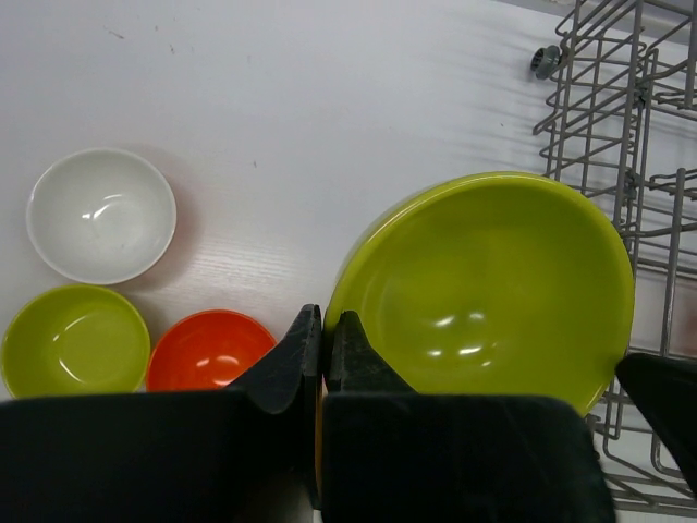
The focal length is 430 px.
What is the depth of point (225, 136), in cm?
42.8
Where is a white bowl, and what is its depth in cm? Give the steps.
Location: (102, 207)
Edge pixels: (101, 148), (101, 283)
Span in the image = 283 - 148 = 135 px
Physical span ≈ 11.6 cm
Depth = focal length * physical span / span in the image = 430 * 11.6 / 135 = 36.9 cm
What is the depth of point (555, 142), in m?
0.435
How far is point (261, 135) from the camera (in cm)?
43.3
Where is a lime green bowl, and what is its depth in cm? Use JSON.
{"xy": [490, 288], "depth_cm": 17.6}
